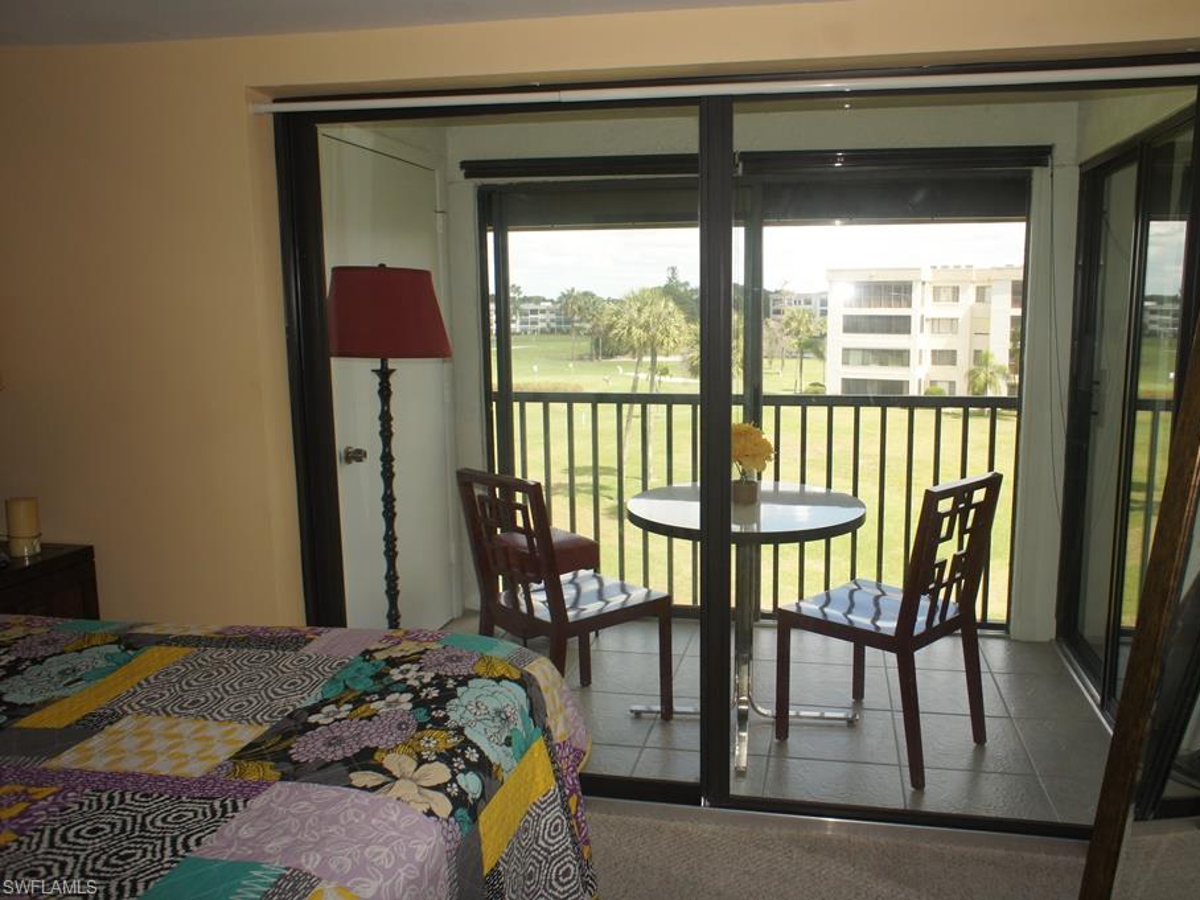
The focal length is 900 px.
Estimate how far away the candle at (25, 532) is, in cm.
258.0
